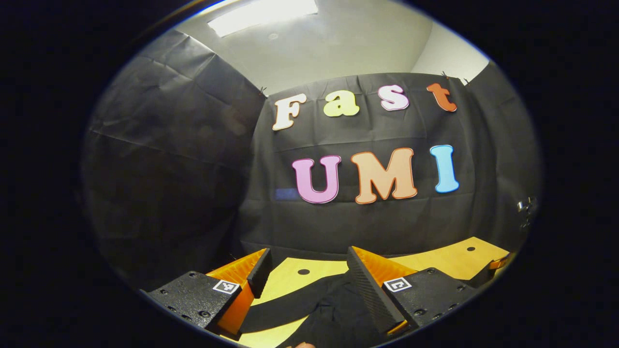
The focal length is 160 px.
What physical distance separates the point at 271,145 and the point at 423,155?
3.144 feet

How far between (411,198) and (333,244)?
1.633 ft

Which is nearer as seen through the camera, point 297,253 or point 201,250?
point 201,250

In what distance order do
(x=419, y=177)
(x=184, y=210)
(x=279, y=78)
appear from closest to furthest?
(x=184, y=210)
(x=419, y=177)
(x=279, y=78)

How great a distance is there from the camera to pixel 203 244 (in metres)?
0.555

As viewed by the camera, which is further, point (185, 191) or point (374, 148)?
point (374, 148)

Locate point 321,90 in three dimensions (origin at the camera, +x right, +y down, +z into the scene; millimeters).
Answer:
(83, -685, 928)

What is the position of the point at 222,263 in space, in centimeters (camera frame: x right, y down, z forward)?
(-51.4, 58.7, 65.9)

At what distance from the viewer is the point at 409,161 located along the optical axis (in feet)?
2.151

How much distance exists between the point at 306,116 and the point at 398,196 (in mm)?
785

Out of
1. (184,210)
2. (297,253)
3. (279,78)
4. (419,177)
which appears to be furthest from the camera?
(279,78)

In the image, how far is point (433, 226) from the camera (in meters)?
0.575

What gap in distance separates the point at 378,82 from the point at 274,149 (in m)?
0.889

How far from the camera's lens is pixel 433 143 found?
60.6 centimetres

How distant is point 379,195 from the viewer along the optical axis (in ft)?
2.308

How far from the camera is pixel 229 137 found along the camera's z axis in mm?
776

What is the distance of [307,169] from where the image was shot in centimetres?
87.6

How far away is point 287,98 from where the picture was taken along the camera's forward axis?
1.045m

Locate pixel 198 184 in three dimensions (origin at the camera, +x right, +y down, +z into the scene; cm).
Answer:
(-50.7, 4.7, 57.1)

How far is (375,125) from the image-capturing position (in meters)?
0.746

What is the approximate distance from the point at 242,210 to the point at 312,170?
1.792ft

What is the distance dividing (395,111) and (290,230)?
99.9 cm

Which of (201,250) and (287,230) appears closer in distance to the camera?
(201,250)
